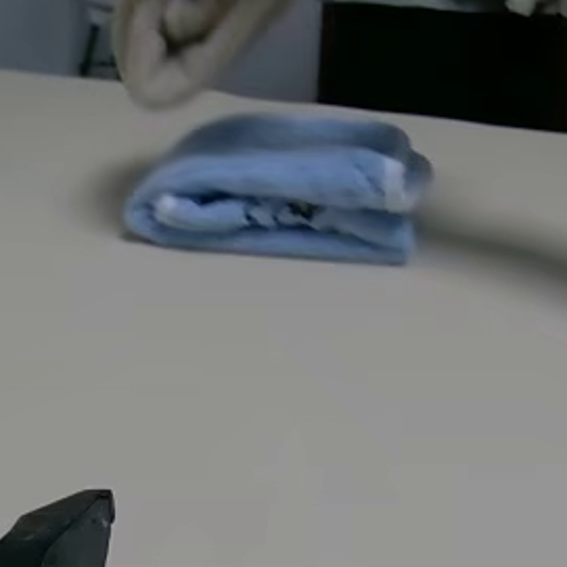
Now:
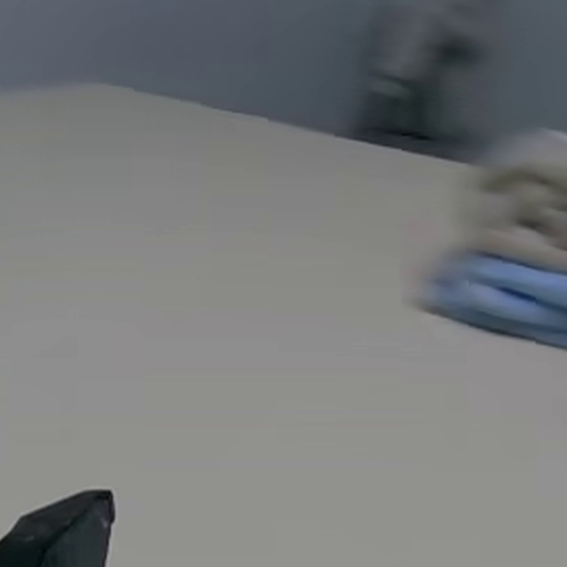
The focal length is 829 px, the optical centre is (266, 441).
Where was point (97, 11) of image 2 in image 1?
out of view
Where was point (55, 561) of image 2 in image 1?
on the gripper
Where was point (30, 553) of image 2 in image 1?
on the gripper
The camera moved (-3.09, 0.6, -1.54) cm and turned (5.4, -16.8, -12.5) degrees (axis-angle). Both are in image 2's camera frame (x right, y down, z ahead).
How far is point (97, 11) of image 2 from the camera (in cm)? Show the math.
Match in image 1: out of view, so can't triangulate
Depth by eye ~ 115.1 cm
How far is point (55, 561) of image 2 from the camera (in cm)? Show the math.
Match in image 1: it moves with the camera, so can't triangulate
Depth by eye ~ 9.9 cm
